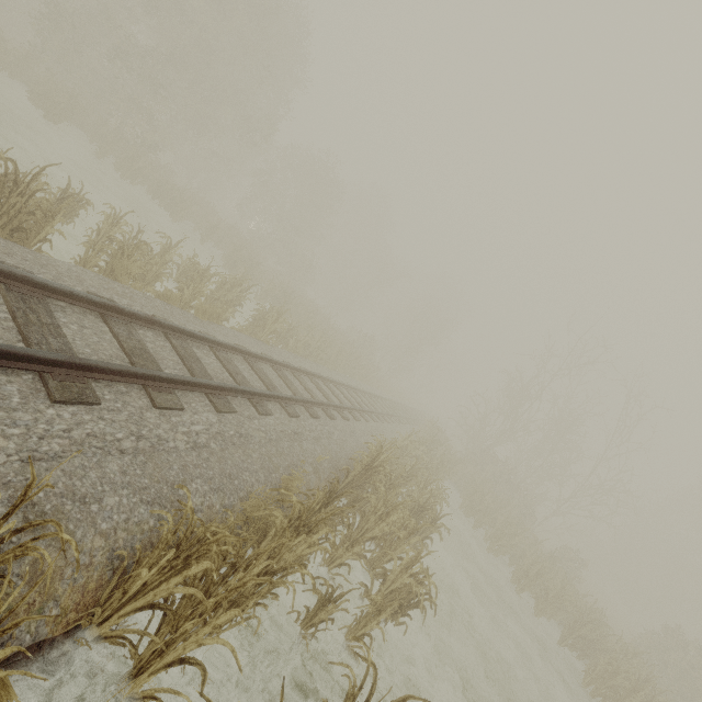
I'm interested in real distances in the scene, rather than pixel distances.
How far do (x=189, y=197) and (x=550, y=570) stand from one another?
25.7m

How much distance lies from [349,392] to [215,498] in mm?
11080

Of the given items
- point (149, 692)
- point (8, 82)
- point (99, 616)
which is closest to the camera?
point (149, 692)

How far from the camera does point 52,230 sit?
20.8 ft

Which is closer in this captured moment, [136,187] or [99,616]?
[99,616]

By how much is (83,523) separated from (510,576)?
17.6m

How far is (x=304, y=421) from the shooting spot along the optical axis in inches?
335

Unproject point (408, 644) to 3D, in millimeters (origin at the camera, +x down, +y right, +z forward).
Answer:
(5594, 1098, 6691)

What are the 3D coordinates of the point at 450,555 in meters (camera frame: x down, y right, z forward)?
(7.02, 3.40, 12.04)

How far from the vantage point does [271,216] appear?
32.6 meters

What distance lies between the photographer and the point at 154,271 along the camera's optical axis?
921cm

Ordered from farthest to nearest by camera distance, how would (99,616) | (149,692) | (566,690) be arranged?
(566,690)
(99,616)
(149,692)

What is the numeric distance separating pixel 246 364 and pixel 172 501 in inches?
190

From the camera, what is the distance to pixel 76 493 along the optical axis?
314 cm

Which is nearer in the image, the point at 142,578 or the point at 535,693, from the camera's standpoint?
the point at 142,578

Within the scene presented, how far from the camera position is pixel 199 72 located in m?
19.1

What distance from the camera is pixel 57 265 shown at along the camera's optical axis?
587 centimetres

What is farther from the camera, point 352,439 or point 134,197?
point 134,197

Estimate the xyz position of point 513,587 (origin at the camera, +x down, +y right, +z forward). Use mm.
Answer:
(9760, 6725, 14492)
